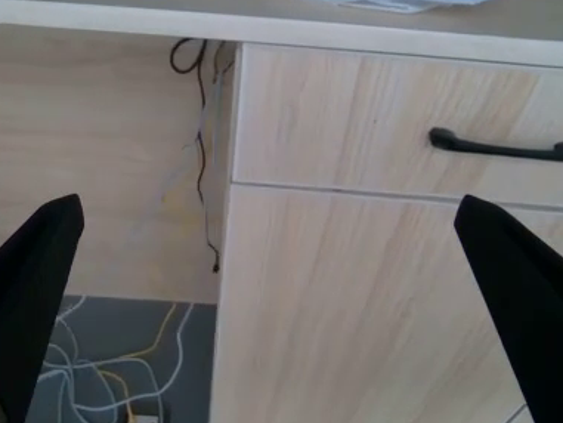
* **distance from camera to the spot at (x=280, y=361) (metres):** 0.645
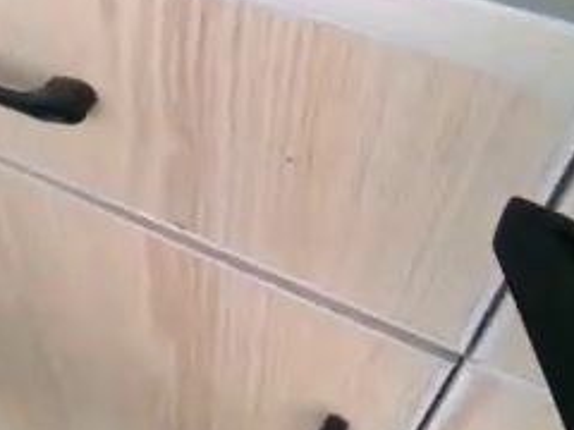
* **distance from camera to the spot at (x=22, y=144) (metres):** 0.338
